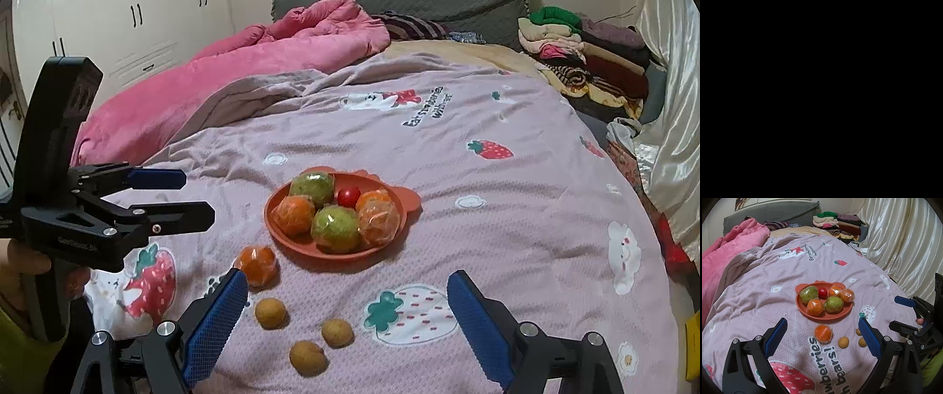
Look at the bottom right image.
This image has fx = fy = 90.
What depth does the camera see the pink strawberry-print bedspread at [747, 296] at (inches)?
7.7

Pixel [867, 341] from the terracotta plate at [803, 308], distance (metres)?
0.175

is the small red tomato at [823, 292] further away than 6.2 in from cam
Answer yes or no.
yes

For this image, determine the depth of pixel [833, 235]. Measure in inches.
53.7

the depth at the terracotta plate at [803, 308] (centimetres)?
22.8

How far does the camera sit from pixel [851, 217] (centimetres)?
131.2

